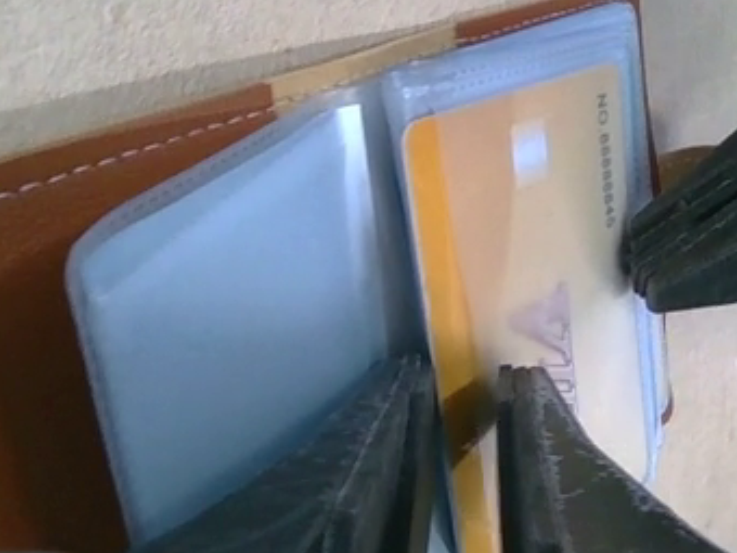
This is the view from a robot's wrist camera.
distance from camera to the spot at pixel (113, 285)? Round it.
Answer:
11 cm
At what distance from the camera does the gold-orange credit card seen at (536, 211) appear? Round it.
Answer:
15 cm
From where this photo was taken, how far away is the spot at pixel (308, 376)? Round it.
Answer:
13 cm
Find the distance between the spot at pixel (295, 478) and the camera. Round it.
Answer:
10 cm
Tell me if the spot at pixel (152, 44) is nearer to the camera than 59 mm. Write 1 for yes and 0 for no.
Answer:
0
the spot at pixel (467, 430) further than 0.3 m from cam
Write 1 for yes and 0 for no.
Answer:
0
